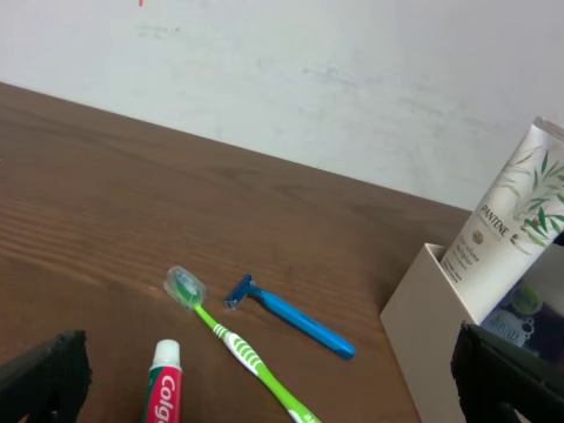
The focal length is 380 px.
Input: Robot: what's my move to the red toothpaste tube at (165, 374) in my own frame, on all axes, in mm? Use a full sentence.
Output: Relative to the gripper's fingertips, the red toothpaste tube at (165, 374) is positioned 62 mm to the left, 124 mm down and 99 mm forward.
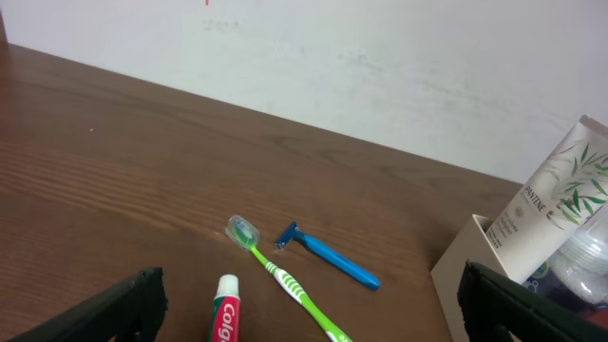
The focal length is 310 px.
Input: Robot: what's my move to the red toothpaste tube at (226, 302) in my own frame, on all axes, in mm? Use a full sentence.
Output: Relative to the gripper's fingertips, the red toothpaste tube at (226, 302) is positioned 62 mm to the left, 124 mm down and 99 mm forward.
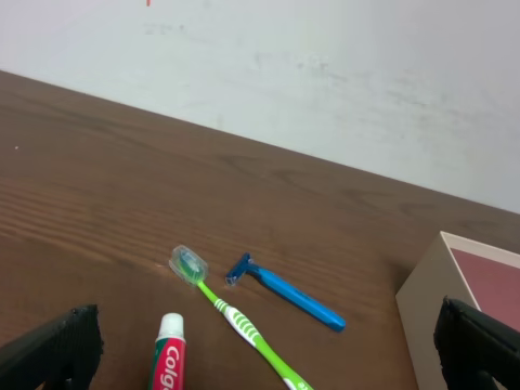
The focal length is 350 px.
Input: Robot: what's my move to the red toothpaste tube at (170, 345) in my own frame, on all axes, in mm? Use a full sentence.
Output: Relative to the gripper's fingertips, the red toothpaste tube at (170, 345) is positioned 62 mm to the left, 124 mm down and 99 mm forward.
